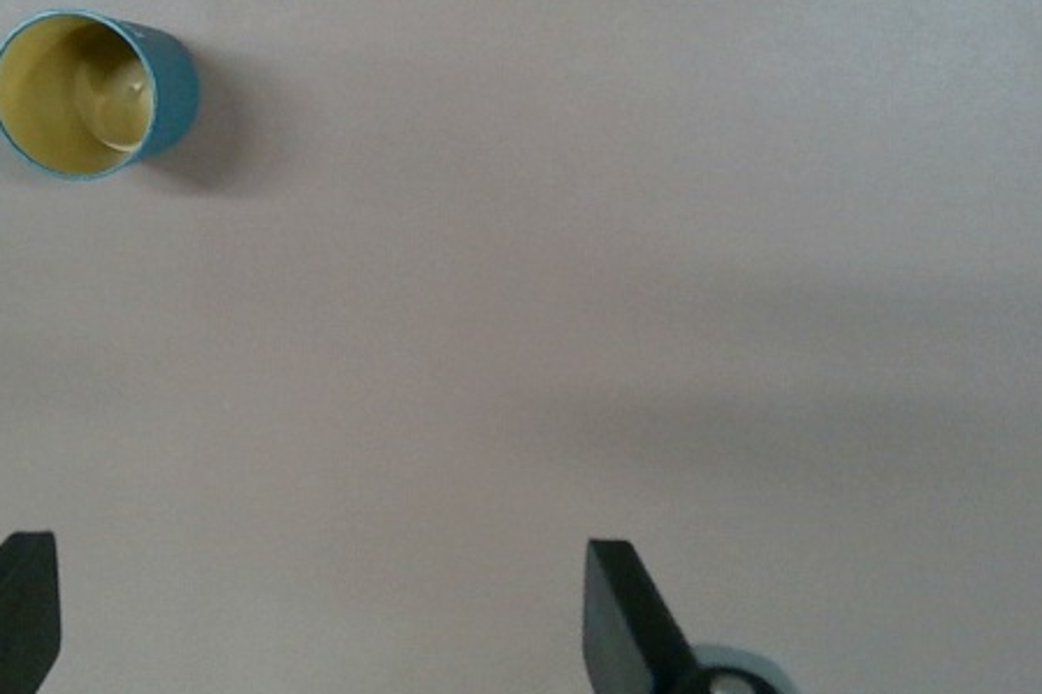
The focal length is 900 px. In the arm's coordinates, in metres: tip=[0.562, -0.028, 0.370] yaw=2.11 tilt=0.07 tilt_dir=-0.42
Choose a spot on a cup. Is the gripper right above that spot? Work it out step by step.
Cup: pixel (89, 94)
Going straight down, the gripper lands at: (399, 235)
Gap right in the picture ≈ -0.179 m
Gap up in the picture ≈ 0.085 m
Picture right, in the arm's axes = (cos(yaw), sin(yaw)) = (cos(2.11), sin(2.11)) = (-0.513, 0.858)
Picture up, in the arm's axes = (-sin(yaw), cos(yaw)) = (-0.858, -0.513)
Move = gap right · picture right + gap up · picture up = -0.179 · (-0.513, 0.858) + 0.085 · (-0.858, -0.513) = (0.019, -0.197) m
Target = tip + move = (0.562, -0.028) + (0.019, -0.197) = (0.581, -0.225) m
Distance to move = √(0.019² + (-0.197)²) = 0.198 m
Lined up (within 0.02 m)? 0.198 ≥ 0.02, so no
